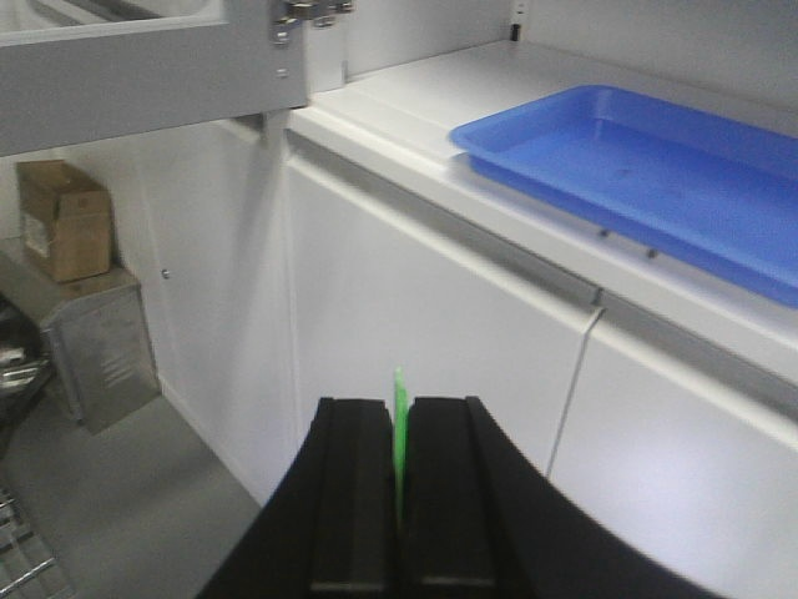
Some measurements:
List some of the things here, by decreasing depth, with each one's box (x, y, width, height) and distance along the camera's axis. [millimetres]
cardboard box: [16, 160, 96, 122]; 1289 mm
blue plastic tray: [451, 86, 347, 221]; 555 mm

